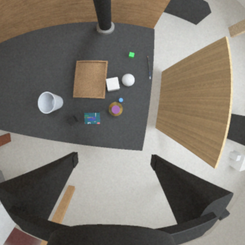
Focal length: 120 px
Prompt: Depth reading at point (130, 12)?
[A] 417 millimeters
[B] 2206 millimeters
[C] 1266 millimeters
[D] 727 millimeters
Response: [A]

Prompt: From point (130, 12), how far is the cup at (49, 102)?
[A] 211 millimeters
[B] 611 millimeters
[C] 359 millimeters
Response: [B]

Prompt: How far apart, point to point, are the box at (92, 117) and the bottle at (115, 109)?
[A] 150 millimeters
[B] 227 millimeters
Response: [A]

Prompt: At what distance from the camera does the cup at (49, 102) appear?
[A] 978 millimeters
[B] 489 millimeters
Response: [B]

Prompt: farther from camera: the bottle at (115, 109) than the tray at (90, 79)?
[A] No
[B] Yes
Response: [A]

